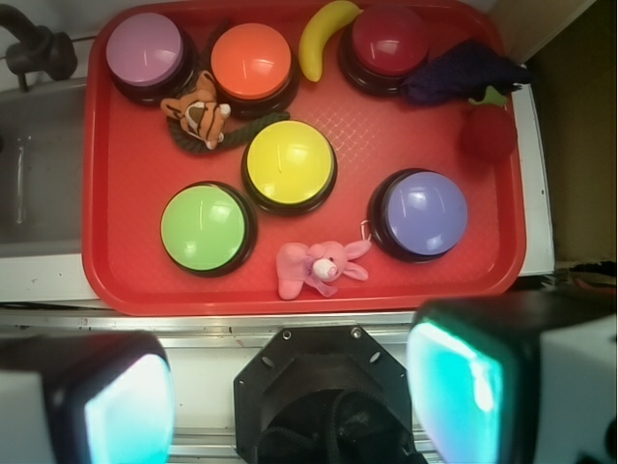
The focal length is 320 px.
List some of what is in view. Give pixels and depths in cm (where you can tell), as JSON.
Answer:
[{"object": "small orange plush tiger", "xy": [198, 108], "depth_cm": 25.9}, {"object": "pink button", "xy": [145, 48], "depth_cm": 27.2}, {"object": "orange button", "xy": [252, 60], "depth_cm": 26.6}, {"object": "red tray", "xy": [126, 213], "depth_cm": 29.0}, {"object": "dark green rope ring", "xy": [242, 131]}]

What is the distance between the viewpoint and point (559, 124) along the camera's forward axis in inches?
11.46

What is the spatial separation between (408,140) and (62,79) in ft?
1.159

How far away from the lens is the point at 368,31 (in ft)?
0.895

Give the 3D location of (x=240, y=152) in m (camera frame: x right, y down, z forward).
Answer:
(-0.048, -0.078, 0.292)

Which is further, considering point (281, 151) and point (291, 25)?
point (291, 25)

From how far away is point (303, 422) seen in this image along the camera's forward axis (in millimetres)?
200

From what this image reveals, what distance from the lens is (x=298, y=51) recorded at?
0.285 meters

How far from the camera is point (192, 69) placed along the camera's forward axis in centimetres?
29.0

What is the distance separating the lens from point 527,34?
256mm

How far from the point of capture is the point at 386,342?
10.85 inches

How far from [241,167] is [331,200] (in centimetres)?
8.6

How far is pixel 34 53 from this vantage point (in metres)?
0.266

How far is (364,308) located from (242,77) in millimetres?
223

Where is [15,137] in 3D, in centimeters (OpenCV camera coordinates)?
(-28.8, -10.3, 30.4)

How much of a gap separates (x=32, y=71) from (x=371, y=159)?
13.55 inches
